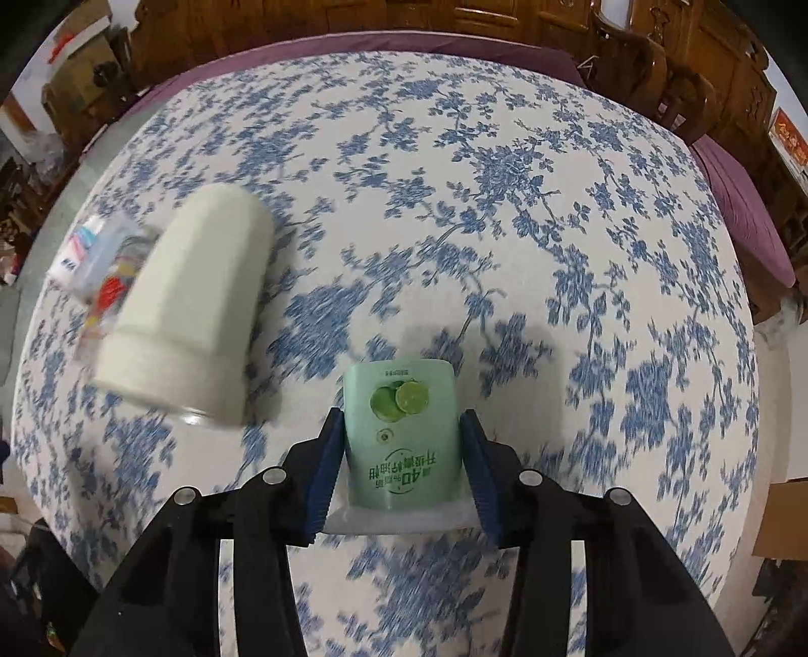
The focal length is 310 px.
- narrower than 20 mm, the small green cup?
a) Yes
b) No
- b)
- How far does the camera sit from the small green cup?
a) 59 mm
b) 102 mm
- b)
